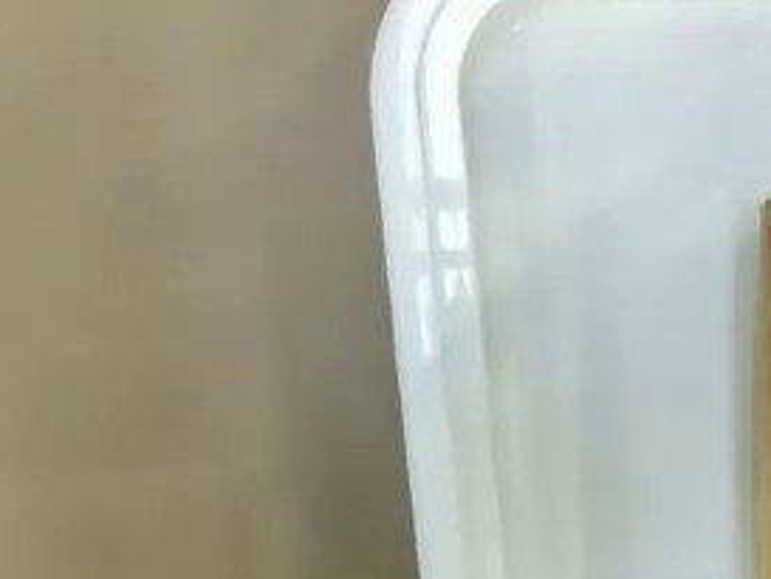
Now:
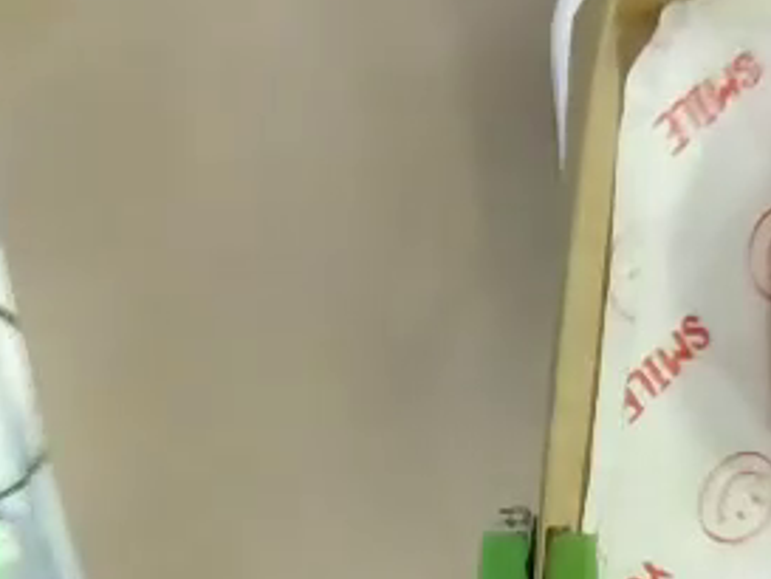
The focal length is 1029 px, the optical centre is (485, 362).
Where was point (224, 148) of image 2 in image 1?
out of view
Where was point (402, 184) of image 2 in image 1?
[154, 333]
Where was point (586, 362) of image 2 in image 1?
moved
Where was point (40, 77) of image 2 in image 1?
out of view
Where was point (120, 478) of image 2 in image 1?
out of view
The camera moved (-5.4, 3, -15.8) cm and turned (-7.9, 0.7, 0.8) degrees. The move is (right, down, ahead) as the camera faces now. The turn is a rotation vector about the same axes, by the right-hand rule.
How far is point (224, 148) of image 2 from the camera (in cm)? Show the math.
In image 1: out of view, so can't triangulate
Depth by eye: about 39.9 cm
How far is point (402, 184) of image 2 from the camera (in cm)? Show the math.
In image 1: (154, 333)
Lens distortion: too large to triangulate
Depth by eye: about 40.4 cm
